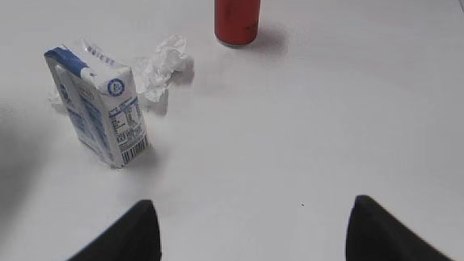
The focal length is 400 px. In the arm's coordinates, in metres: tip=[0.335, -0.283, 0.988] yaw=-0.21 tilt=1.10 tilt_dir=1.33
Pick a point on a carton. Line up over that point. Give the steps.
Carton: pixel (103, 110)
Where the gripper would land: below the picture
Error right in the picture ≈ -0.107 m
Error up in the picture ≈ 0.162 m
Picture right, in the arm's axes = (cos(yaw), sin(yaw)) = (cos(-0.21), sin(-0.21)) = (0.978, -0.208)
Picture up, in the arm's axes = (-sin(yaw), cos(yaw)) = (0.208, 0.978)
Move = error right × picture right + error up × picture up = -0.107 × (0.978, -0.208) + 0.162 × (0.208, 0.978) = (-0.071, 0.181) m
Target = tip + move = (0.335, -0.283) + (-0.071, 0.181) = (0.264, -0.102) m
Length of the move = √((-0.071)² + 0.181²) = 0.194 m
Lined up before the move (within 0.02 m)? 0.194 ≥ 0.02, so no
